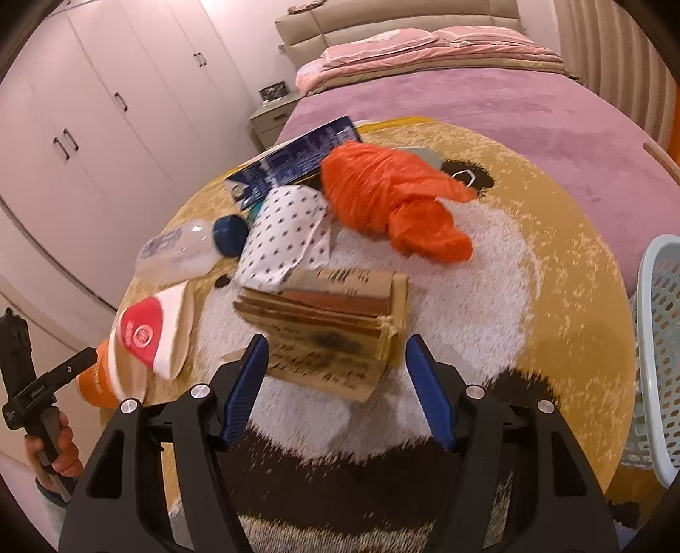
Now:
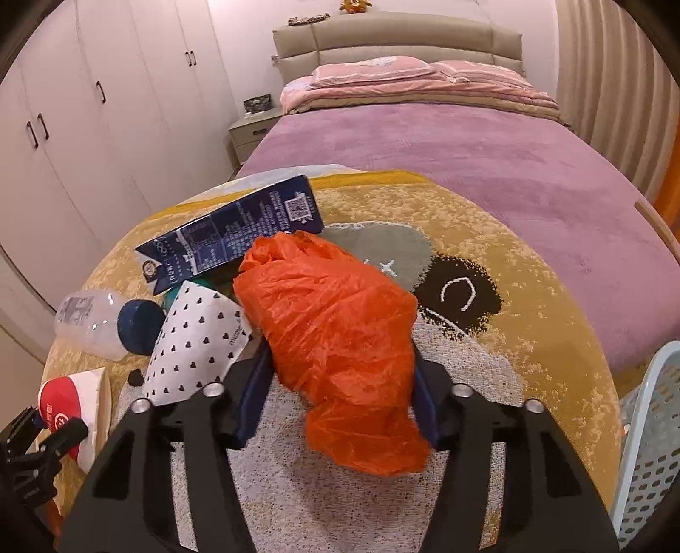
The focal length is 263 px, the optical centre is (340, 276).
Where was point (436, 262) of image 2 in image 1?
[445, 164]
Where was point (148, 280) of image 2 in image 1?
[236, 199]
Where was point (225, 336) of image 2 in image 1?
[308, 212]
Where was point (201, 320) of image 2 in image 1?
[290, 203]
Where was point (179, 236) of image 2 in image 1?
[263, 163]
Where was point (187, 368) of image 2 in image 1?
[281, 237]
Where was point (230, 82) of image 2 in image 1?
[242, 75]
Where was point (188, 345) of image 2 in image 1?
[281, 220]
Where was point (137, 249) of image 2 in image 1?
[228, 178]
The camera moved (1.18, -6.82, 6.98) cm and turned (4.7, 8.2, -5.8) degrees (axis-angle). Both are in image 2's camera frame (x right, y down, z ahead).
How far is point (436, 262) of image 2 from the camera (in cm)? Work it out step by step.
Same point in image 1: (445, 164)
Lens distortion: too large to triangulate
Depth: about 16.4 cm
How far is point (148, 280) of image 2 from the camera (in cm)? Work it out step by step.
Same point in image 1: (236, 199)
Lens distortion: too large to triangulate
Depth: about 14.9 cm
